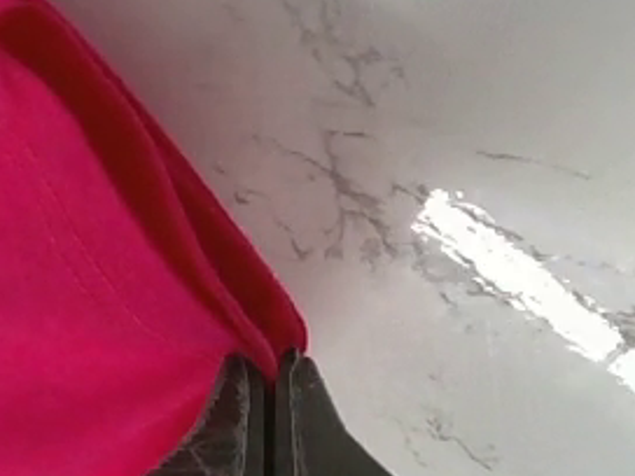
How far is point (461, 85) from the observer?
17.2 centimetres

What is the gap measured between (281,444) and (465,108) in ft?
0.29

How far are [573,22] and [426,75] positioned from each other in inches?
1.10

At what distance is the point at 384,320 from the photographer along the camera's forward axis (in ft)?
0.65

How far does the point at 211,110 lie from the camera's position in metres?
0.19

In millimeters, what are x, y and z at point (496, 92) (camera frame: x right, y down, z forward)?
(33, -27, 170)

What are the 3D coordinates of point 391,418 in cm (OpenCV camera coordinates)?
(1.7, 4.1, 20.9)

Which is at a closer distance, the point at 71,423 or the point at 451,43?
the point at 451,43

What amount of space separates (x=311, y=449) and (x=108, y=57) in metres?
0.12

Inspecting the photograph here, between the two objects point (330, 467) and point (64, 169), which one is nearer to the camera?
point (330, 467)

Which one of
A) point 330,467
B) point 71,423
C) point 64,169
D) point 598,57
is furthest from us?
point 71,423

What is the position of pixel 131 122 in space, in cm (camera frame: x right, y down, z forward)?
(-3.7, -2.3, 18.3)

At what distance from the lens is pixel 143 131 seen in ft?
0.60

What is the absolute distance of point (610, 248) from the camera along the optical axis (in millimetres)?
177

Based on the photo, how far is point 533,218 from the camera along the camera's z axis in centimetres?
17.9

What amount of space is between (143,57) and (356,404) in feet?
0.30

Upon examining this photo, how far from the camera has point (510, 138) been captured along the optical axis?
173mm

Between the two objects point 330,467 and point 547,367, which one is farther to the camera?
point 547,367

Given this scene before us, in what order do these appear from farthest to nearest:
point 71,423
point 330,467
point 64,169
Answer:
point 71,423, point 64,169, point 330,467

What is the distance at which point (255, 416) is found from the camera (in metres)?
0.11

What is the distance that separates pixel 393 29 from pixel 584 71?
3.5cm

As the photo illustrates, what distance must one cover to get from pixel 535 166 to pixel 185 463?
0.10 meters

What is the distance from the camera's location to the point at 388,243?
190 millimetres
